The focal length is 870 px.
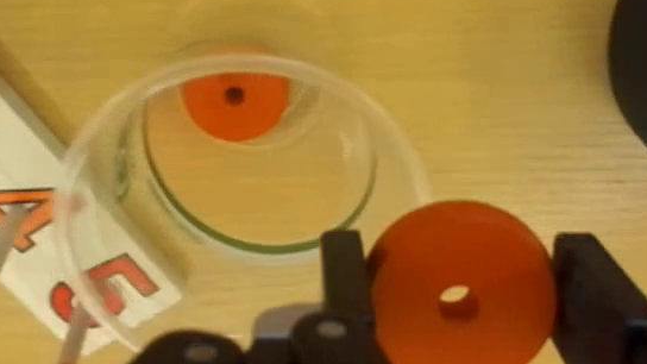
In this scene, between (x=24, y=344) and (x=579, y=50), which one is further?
(x=24, y=344)

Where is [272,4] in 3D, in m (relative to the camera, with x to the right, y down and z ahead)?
(-0.018, -0.062, 0.300)

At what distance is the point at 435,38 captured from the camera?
1.018 feet

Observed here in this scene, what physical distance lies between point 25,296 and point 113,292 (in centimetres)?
3.5

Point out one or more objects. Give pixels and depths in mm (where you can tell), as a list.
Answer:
- clear cup (261,250)
- orange disc (460,343): 164 mm

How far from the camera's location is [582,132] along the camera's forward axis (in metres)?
0.332

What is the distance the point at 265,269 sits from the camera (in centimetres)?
35.4

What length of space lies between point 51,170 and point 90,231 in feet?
0.092

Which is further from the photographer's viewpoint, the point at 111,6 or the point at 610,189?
the point at 610,189

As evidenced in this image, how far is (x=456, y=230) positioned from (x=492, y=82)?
0.562 feet

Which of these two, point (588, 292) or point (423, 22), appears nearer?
point (588, 292)

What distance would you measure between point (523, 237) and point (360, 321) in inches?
1.75

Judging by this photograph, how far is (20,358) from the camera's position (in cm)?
36.8

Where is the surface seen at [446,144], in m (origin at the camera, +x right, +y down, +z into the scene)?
(0.047, -0.014, 0.331)

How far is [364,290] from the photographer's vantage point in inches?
5.55

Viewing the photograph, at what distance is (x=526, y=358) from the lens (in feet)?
0.544

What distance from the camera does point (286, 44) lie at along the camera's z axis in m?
0.308

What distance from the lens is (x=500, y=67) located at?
0.317 m
